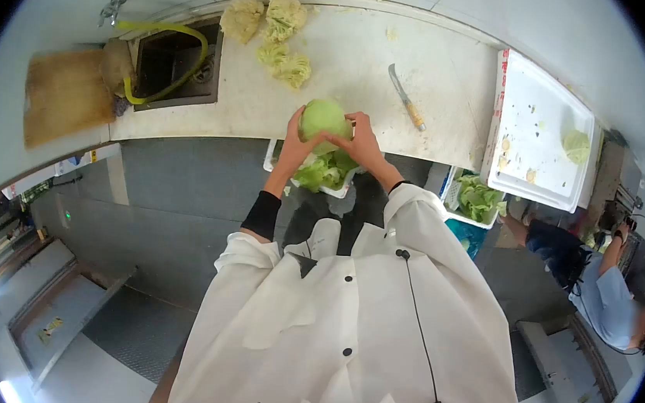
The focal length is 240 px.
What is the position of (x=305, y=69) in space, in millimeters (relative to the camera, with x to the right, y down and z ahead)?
(-41, -337, 541)

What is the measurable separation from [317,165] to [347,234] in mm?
605

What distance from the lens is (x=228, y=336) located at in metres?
0.24

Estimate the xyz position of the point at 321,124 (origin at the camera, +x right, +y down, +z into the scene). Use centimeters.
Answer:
(-0.3, -17.0, 50.9)

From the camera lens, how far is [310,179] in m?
1.11

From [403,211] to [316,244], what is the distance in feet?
0.68

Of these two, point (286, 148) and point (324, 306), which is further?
point (286, 148)

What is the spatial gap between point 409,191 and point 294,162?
0.24 metres

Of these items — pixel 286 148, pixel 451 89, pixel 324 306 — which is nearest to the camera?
pixel 324 306

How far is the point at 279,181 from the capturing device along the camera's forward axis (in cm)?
48.5

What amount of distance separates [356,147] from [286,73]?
0.28 m

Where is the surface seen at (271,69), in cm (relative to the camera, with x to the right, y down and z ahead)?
(-12.1, -32.3, 51.0)

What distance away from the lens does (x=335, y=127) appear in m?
0.51

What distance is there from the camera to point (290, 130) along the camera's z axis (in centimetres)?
52.5

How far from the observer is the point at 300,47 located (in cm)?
55.2

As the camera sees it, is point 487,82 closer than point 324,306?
No

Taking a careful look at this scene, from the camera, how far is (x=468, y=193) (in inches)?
46.34

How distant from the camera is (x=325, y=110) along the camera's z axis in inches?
20.58

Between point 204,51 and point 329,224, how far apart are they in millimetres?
770

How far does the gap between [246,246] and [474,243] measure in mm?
1587

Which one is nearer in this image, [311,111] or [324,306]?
[324,306]

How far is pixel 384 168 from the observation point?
0.47m

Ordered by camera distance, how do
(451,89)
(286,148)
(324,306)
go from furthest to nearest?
1. (451,89)
2. (286,148)
3. (324,306)
